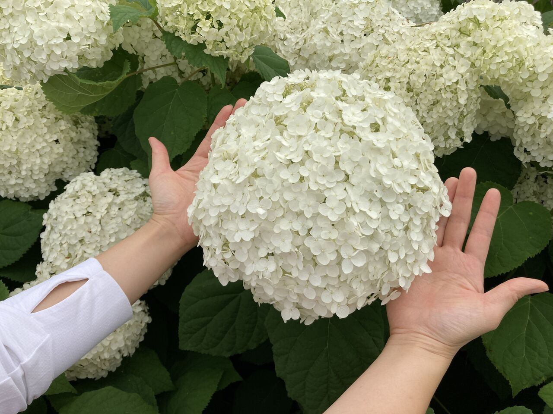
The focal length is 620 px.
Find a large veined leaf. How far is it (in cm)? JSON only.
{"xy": [219, 317], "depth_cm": 69.7}
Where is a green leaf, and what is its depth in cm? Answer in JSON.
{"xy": [87, 84], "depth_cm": 66.7}
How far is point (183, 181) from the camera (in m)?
0.672
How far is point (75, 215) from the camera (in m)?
0.702
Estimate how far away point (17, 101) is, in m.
0.745
